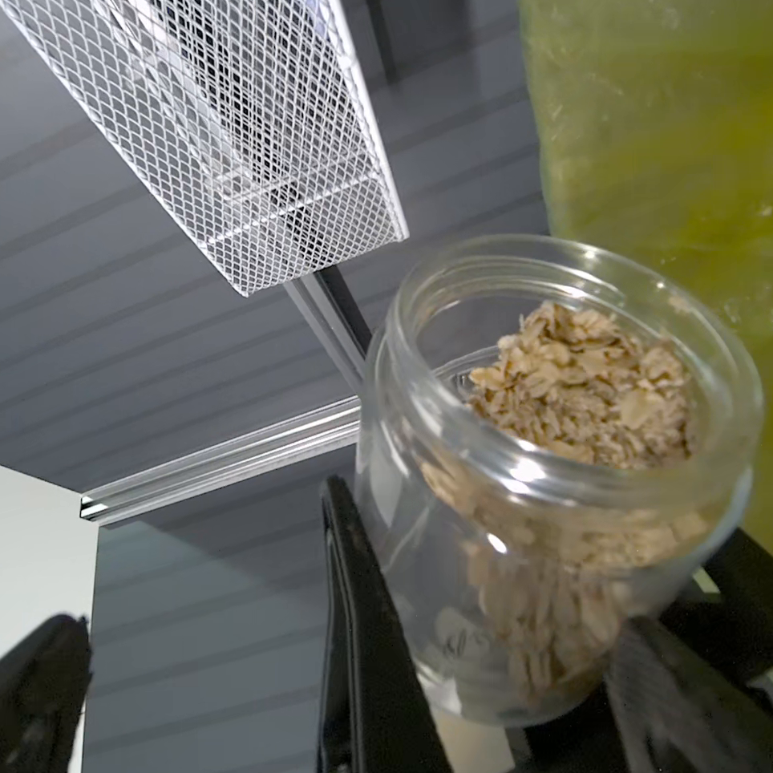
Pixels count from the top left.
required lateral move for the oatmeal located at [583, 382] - Right.
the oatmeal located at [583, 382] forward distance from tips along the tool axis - 3.6 cm.
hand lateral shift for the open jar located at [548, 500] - Right by 3.2 cm.
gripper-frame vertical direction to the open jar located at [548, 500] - Up.
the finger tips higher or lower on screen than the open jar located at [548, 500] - Lower.
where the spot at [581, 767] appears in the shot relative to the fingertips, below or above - Below.
